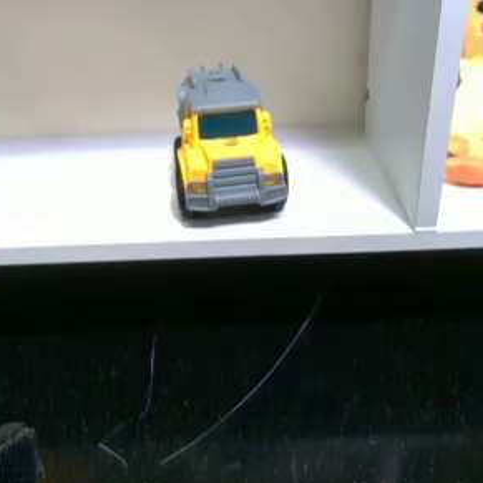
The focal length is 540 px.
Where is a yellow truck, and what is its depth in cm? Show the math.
Pixel: (231, 168)
Opposite edges: (174, 145), (273, 137)
Span in pixels = √((273 − 174)² + (145 − 137)²) = 99 px
Real span ≈ 6.1 cm
Distance from the camera = focal length × real span / span in pixels = 540 × 6.1 / 99 = 33.3 cm
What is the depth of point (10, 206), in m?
0.35
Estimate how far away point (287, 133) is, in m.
0.45
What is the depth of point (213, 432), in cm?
31.1
